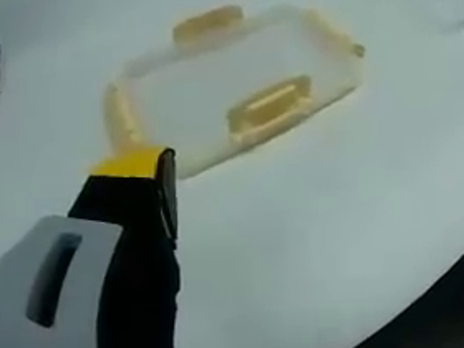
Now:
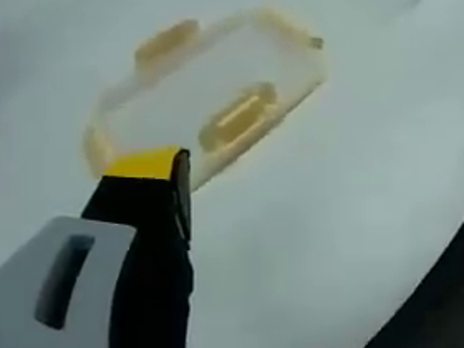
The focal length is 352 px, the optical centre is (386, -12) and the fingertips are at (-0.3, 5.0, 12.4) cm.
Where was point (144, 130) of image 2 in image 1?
[169, 99]
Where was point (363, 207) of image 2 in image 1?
[381, 213]
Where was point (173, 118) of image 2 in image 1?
[202, 93]
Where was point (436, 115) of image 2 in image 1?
out of view
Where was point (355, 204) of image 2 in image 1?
[373, 208]
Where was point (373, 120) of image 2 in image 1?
[403, 131]
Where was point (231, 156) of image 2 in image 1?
[257, 140]
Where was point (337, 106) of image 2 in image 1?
[369, 112]
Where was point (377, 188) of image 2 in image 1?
[397, 196]
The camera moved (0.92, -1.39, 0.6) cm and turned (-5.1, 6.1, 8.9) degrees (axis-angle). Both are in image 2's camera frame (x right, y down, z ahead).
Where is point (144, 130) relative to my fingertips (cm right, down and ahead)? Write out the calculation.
In image 1: (169, 99)
Lens distortion: too large to triangulate
Estimated depth: about 18.8 cm
Right of the camera: about -17.0 cm
Down from the camera: about 9.9 cm
Offset = (right, down, depth) - fingertips = (-17.0, 9.9, 18.8) - (-0.3, 5.0, 12.4) = (-16.7, 4.9, 6.4) cm
Would the fingertips close on that exact spot? no
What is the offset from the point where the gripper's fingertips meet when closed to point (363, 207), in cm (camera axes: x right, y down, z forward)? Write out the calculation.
In image 1: (381, 213)
Lens distortion: large, but it has little effect on this depth
Corrected for the turn = (381, 213) rotated by (5.1, -6.1, -8.9) degrees = (376, 173)
Disparity in y = 173 - 207 = -34 px
Pixels from centre = 173 - (-12) = 185 px
Depth = (focal length * move down - pixels from centre * move ahead) / disparity = (352 * (-1.39) - 185 * 0.6) / (-34) = (-489.28 - 111) / (-34) = -600.28 / (-34) = 17.7 cm
Right of the camera: about -1.3 cm
Down from the camera: about 12.9 cm
Offset = (right, down, depth) - fingertips = (-1.3, 12.9, 17.7) - (-0.3, 5.0, 12.4) = (-1.0, 7.9, 5.3) cm
Would the fingertips close on that exact spot? no
